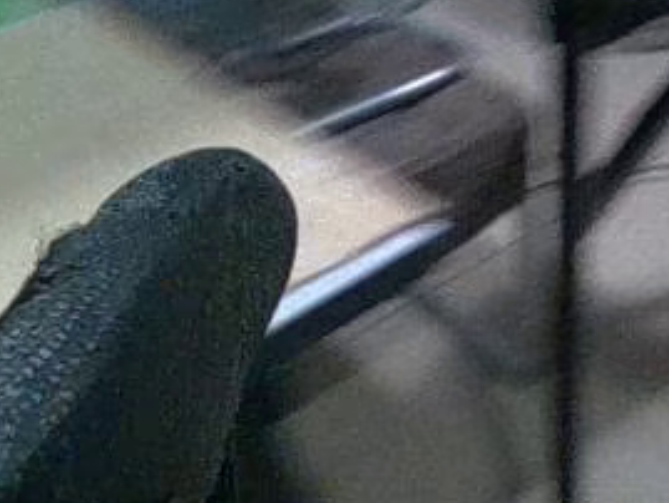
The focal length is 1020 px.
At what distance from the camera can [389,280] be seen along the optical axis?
1.192 feet

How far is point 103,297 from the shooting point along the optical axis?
7.5 cm

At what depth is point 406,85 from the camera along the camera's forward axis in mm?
1016

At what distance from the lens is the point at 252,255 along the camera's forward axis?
0.10 metres

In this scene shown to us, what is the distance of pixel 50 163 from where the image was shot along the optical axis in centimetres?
46.9

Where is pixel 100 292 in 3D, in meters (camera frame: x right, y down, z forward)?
(-0.016, 0.003, 0.075)

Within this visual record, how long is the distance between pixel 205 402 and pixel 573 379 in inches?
30.59

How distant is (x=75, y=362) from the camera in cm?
7.0

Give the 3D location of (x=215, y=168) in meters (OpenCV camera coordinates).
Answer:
(-0.010, -0.007, 0.089)

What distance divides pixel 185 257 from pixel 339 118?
94.5cm

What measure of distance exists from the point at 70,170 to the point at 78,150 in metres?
0.02

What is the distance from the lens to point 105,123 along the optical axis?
49.1 centimetres

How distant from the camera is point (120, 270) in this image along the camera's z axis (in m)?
0.08

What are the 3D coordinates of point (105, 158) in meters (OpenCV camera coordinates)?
(-0.098, -0.042, 0.464)

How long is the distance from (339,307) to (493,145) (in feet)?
2.00

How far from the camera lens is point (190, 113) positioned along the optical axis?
482 mm
